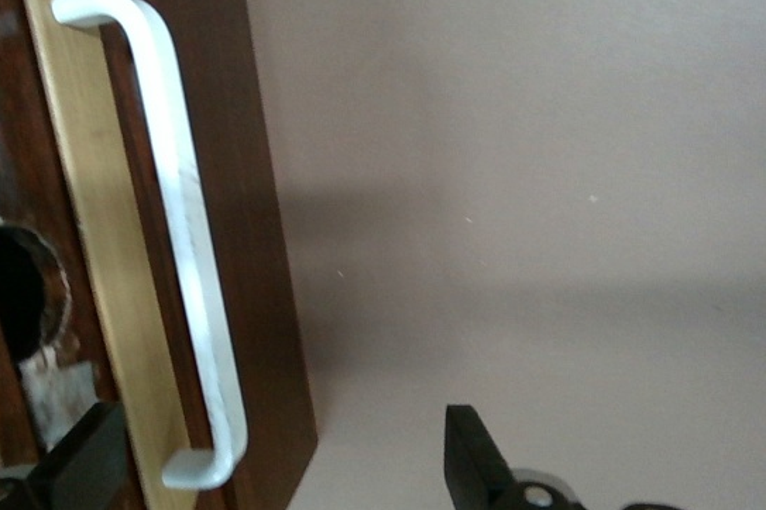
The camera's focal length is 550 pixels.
Looking through the wrist camera, the vertical separation between the gripper's forward line and the handle at (181, 223) is 6 cm up.
The side-to-side move that centers the gripper on the handle at (181, 223) is 3 cm to the left.
